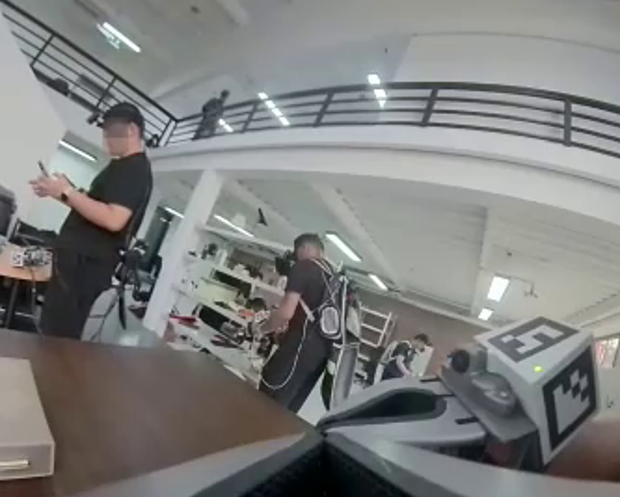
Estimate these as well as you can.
Judging by depth only, is pixel column 185, row 330 nearer to the viewer than pixel column 557, row 138? (yes/no) no
So how far away from us is pixel column 136, row 116 in this picture in feet? No need to be exact. Spell it out. four feet
distance pixel column 350, row 114 and pixel column 557, row 138
I need it in feet. No need to be exact. Spell it out. seven feet
How far is pixel column 136, row 116 from pixel column 488, row 423 in feet? No need to be exact. Spell it out. six feet
Which of the two, pixel column 488, row 423 or pixel column 354, row 95, is further from the camera? pixel column 354, row 95
What is the distance between the camera and pixel column 129, row 399 in feet? No need to be exact. Spell it out. two feet
How far does the camera sit from pixel column 350, row 114 in feet? No need to be exact. Spell it out. ten feet
what is distance between pixel column 129, row 399 and pixel column 354, row 95
I need it in feet. No need to be exact. Spell it out. twelve feet
